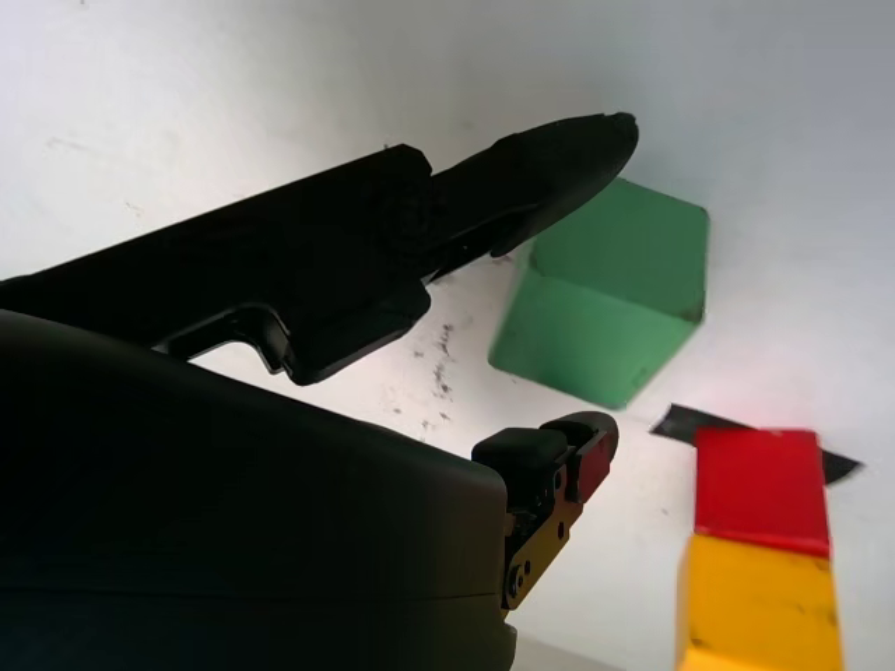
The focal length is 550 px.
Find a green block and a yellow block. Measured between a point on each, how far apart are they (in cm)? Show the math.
Green block: pixel (607, 304), depth ≈ 13.9 cm
Yellow block: pixel (757, 607), depth ≈ 19.7 cm
Difference across the image ≈ 12.8 cm
Depth difference = 19.7 − 13.9 = 5.8 cm
Straight-line distance = √(difference across the image² + depth difference²) = √(12.8² + 5.8²) = 14.1 cm
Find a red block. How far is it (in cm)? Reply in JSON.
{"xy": [760, 478], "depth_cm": 22.3}
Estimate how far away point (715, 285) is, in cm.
18.6
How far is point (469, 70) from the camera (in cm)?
15.5
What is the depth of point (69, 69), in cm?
20.0
